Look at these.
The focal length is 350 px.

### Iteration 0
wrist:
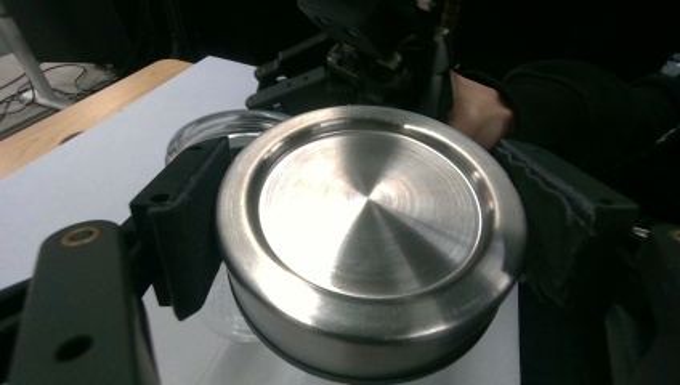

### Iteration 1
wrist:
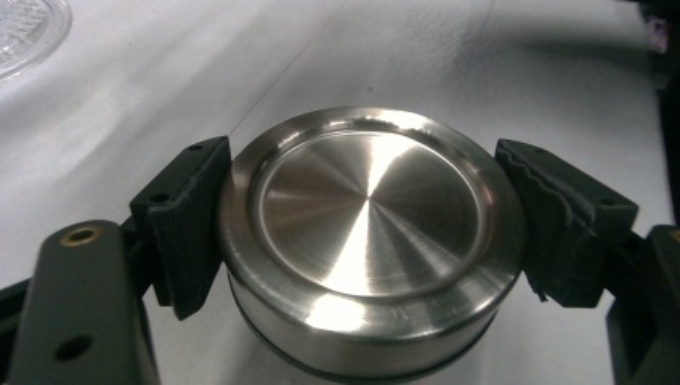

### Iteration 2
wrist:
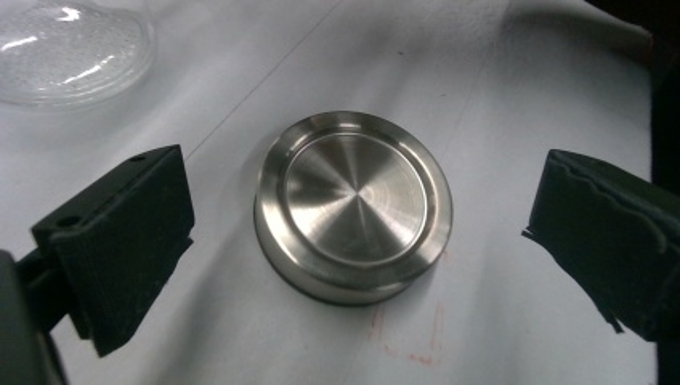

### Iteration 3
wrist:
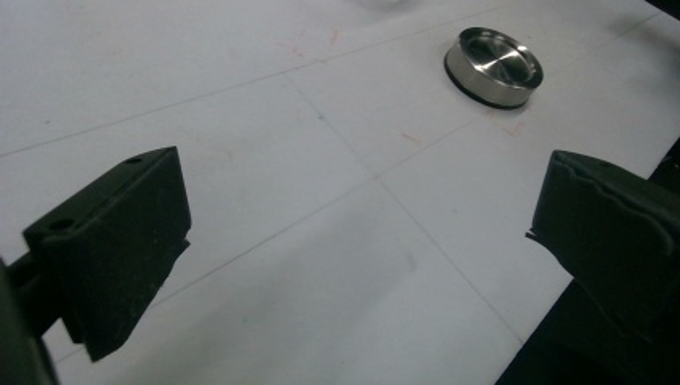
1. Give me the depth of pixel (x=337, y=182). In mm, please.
187 mm
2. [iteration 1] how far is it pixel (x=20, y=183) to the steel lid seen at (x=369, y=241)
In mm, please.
152 mm
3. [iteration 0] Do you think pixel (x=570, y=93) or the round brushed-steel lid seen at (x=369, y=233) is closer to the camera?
the round brushed-steel lid seen at (x=369, y=233)
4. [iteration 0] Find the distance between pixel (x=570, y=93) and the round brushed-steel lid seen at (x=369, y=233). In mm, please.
221 mm
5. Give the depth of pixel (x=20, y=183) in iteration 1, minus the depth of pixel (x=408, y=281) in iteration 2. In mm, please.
28 mm
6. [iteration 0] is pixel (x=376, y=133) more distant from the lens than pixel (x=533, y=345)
no
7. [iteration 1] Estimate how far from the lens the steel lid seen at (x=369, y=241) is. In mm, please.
81 mm
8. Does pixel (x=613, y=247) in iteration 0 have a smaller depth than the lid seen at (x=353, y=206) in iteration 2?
yes
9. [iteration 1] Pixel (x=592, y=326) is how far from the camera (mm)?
126 mm
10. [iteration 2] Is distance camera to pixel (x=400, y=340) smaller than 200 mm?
yes
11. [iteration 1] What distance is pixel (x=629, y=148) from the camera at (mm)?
179 mm
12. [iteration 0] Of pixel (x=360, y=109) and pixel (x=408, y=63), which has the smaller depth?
pixel (x=360, y=109)
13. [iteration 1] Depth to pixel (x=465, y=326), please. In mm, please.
68 mm
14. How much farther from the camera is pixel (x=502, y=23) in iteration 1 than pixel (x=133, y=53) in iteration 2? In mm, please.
80 mm
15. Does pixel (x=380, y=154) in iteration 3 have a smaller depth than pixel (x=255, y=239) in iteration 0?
no
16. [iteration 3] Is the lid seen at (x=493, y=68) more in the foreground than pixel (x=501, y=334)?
no
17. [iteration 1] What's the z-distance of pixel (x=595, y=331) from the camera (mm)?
125 mm
